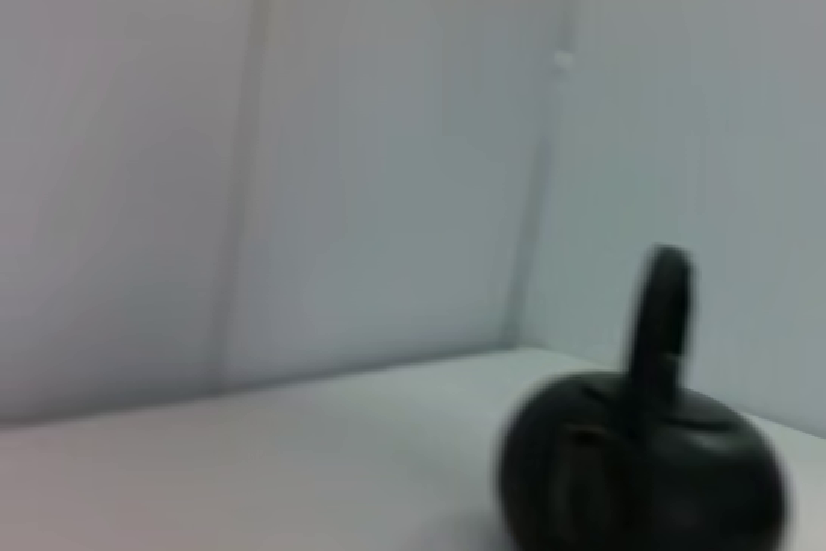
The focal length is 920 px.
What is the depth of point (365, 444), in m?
0.553
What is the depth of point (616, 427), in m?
0.386
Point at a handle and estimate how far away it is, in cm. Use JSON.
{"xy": [661, 314], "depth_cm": 38.3}
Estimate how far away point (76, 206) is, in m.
0.477
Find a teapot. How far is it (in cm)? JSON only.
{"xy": [643, 510], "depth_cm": 37.1}
